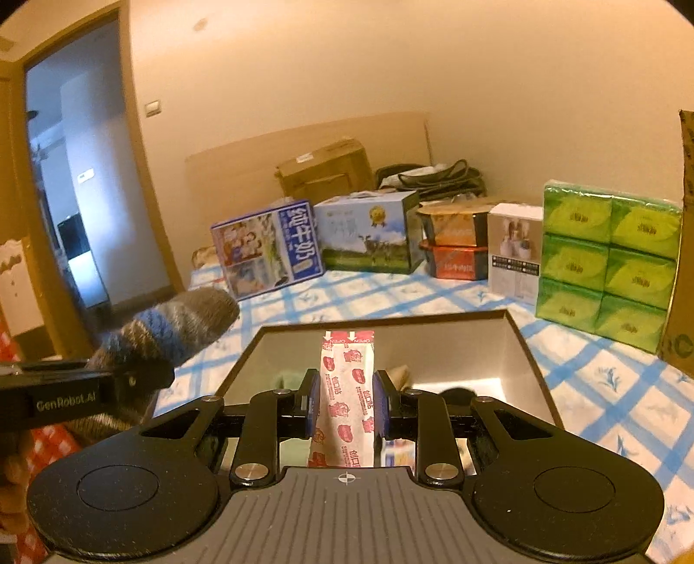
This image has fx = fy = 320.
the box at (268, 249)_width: 276 mm
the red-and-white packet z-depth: 141 mm
